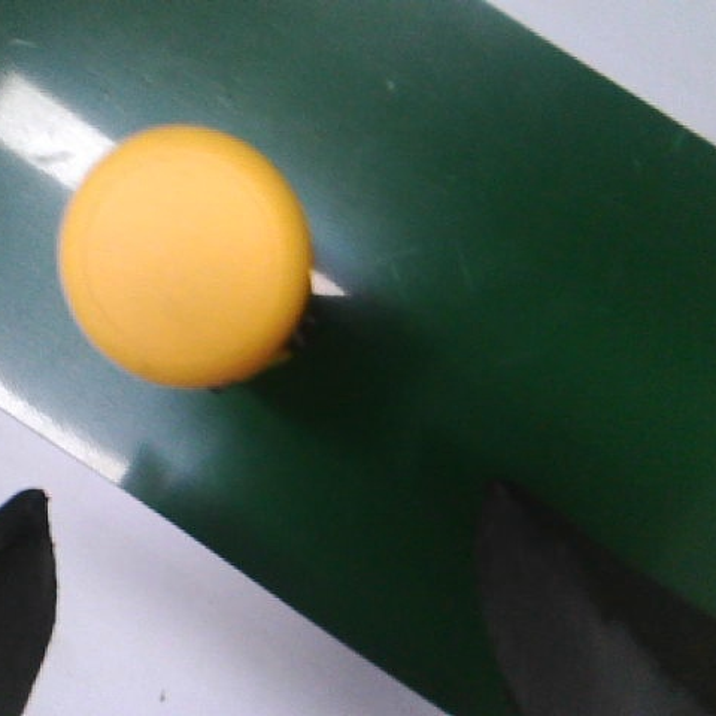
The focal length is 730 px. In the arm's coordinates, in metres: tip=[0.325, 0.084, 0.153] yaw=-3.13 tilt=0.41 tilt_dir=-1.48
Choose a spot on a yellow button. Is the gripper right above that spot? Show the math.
Yellow button: at (185, 260)
Going straight down, the gripper lands at: (287, 480)
Gap right in the image ≈ -0.010 m
Gap up in the image ≈ 0.040 m
Image right, in the arm's axes = (cos(yaw), sin(yaw)) = (cos(-3.13), sin(-3.13)) = (-1.000, -0.012)
Image up, in the arm's axes = (-sin(yaw), cos(yaw)) = (0.012, -1.000)
Move = gap right × image right + gap up × image up = -0.010 × (-1.000, -0.012) + 0.040 × (0.012, -1.000) = (0.010, -0.040) m
Goal = tip + move = (0.325, 0.084) + (0.010, -0.040) = (0.335, 0.044) m
Length of the move = √(0.010² + (-0.040)²) = 0.041 m
Lined up (within 0.02 m)? 0.041 ≥ 0.02, so no
